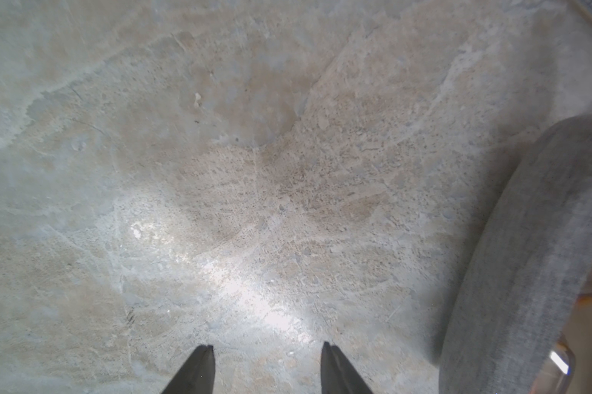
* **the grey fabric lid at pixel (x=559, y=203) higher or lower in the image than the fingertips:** Higher.
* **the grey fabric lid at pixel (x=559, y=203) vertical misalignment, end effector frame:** Up 39 millimetres.
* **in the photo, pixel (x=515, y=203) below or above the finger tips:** Above.
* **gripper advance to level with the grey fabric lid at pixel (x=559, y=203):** 43 millimetres.
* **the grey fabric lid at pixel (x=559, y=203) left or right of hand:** Right.
